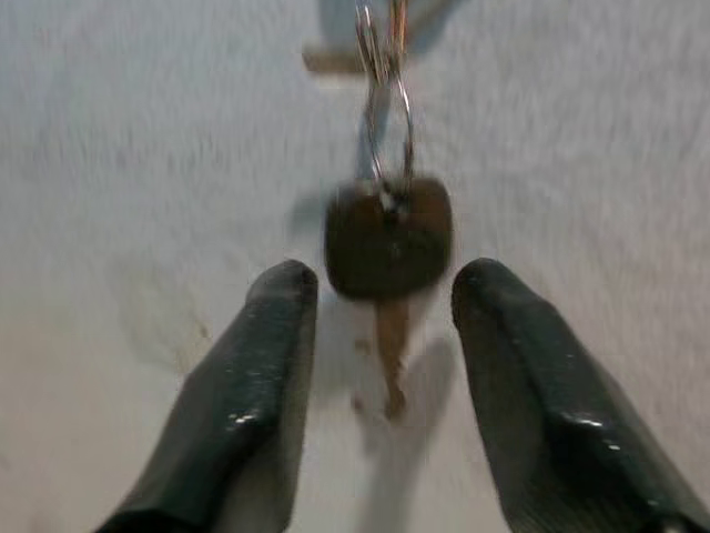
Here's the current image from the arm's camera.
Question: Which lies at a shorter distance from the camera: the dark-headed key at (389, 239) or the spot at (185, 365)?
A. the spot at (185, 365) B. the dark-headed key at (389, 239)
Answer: B. the dark-headed key at (389, 239)

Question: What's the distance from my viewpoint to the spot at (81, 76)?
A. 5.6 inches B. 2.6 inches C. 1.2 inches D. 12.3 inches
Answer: A. 5.6 inches

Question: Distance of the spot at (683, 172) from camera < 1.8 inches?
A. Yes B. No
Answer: B. No

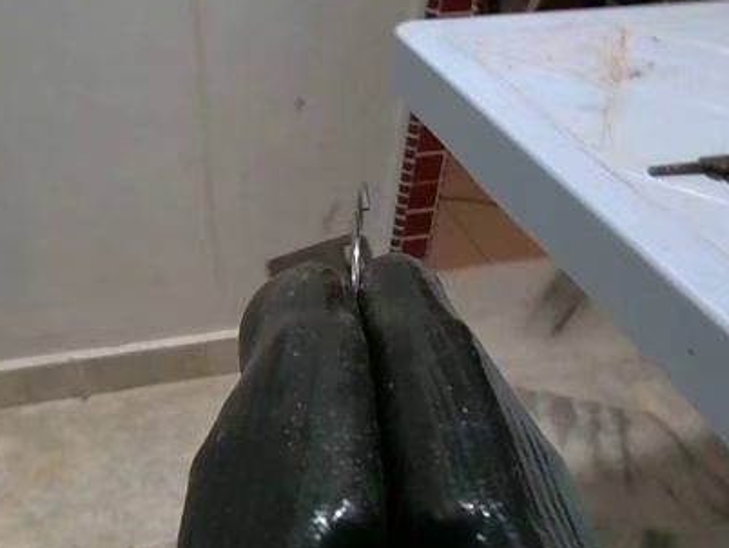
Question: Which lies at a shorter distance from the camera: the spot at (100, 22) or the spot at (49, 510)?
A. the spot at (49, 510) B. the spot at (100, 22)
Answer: B. the spot at (100, 22)

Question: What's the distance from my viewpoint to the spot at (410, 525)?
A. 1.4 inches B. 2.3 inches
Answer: B. 2.3 inches

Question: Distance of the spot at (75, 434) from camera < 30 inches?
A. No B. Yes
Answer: A. No

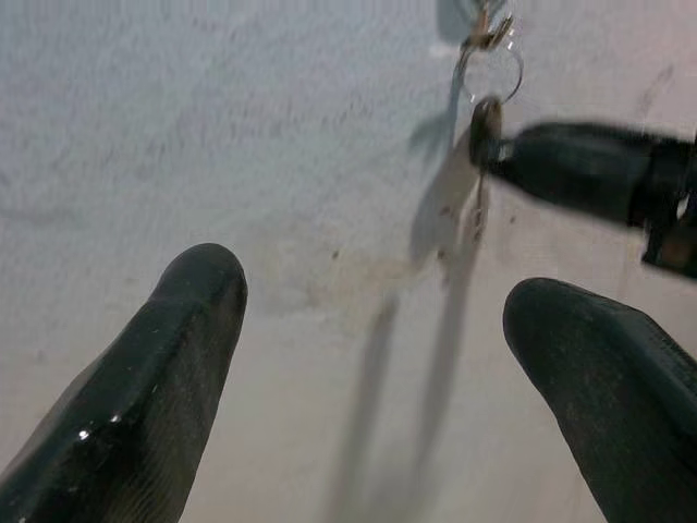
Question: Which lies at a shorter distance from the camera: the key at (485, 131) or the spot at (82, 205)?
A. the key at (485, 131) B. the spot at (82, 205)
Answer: B. the spot at (82, 205)

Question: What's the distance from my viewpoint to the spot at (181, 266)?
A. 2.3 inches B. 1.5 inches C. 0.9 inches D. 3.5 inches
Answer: D. 3.5 inches

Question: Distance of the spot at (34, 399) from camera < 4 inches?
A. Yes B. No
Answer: B. No

